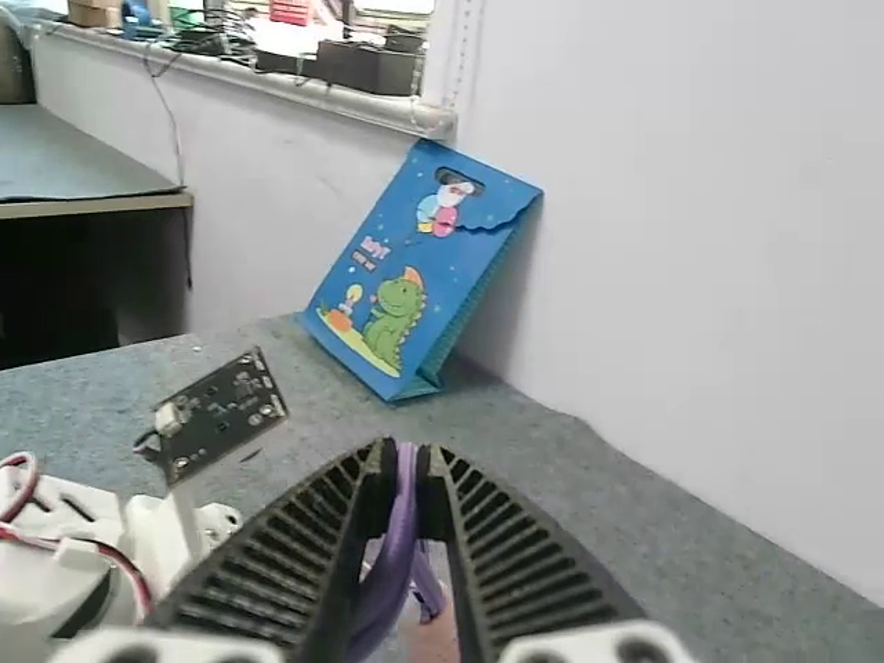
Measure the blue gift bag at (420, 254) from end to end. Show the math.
Real span ~ 29.1 cm
Opposite edges: (358, 375), (470, 159)
Apparent span = sqrt((470 - 358)**2 + (375 - 159)**2) = 243 px
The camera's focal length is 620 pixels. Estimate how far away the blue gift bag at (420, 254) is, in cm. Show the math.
Depth = focal length * real span / apparent span = 620 * 29.1 / 243 = 74.2 cm
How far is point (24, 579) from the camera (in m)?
0.176
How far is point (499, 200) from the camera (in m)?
0.691
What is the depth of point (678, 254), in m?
0.562
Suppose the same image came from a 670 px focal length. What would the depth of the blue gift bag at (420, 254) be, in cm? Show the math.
Depth = focal length * real span / apparent span = 670 * 29.1 / 243 = 80.2 cm
